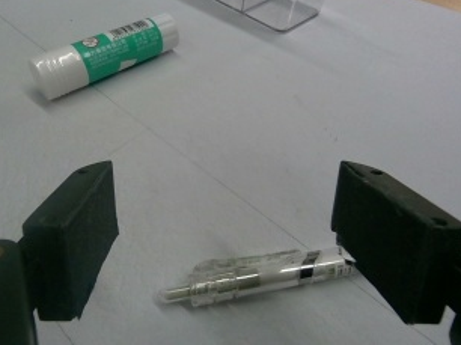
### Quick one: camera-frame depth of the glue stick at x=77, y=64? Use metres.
0.190

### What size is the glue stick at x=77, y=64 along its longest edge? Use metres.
0.096

